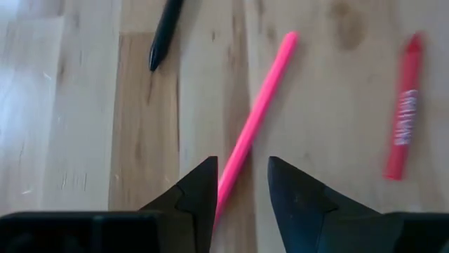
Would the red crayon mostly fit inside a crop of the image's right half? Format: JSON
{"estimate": "yes"}
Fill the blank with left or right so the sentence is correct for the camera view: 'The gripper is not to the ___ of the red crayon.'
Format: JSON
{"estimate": "right"}
